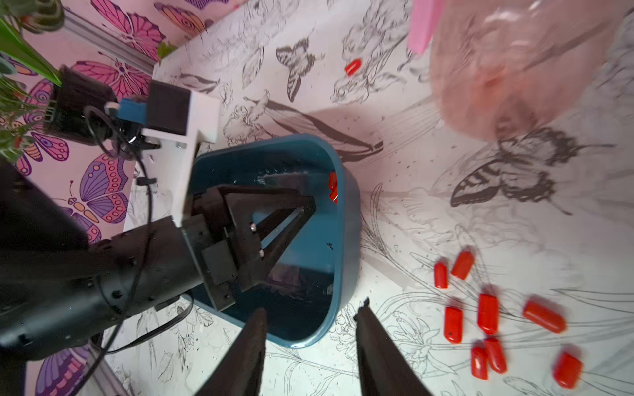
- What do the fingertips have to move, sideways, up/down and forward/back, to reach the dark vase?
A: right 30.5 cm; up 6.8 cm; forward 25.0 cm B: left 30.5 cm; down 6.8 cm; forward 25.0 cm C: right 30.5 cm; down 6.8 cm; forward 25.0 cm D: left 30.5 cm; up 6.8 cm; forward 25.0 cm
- D
